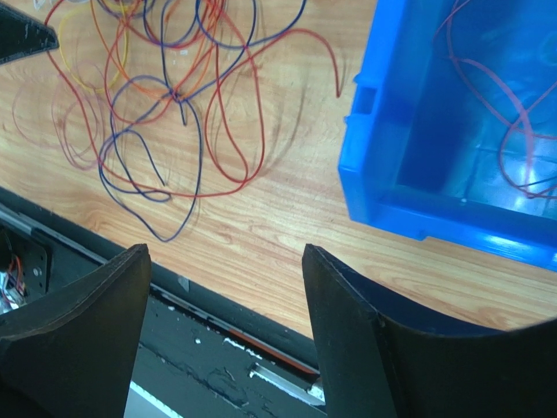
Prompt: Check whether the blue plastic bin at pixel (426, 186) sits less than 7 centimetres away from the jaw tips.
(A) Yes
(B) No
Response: (B) No

